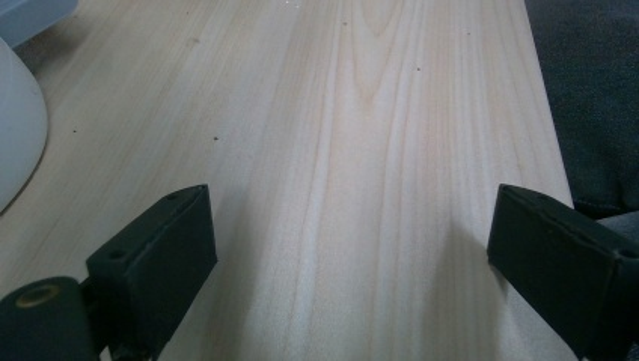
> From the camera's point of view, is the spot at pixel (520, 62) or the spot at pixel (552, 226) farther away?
spot at pixel (520, 62)
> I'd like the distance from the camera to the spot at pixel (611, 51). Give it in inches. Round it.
9
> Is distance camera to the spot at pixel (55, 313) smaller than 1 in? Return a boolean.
false
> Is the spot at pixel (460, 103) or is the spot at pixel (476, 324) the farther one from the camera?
spot at pixel (460, 103)
